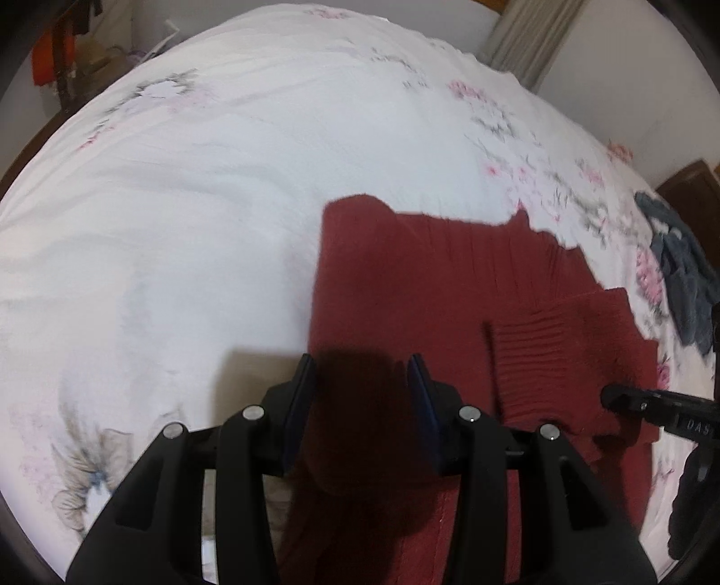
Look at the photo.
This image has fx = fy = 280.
The range from the camera to the dark red knitted sweater located at (405,279) is 15.1 cm.
The z-distance from the camera to point (374,303) is 13.8 cm.
The segment joining the dark red knitted sweater located at (405,279) and point (374,303) has a length of 2.5 cm.
In this photo, of point (381,233) and point (480,244), the more distant one is point (480,244).
Measured from the camera, the closer of point (475,124) and point (194,276) is point (194,276).
Point (404,353) appears at a camera distance of 13.2 cm.
A straight line from point (404,353) to point (255,352) would be 8.1 cm long.
The estimated depth of point (255,352) from the camera is 14.4 cm.
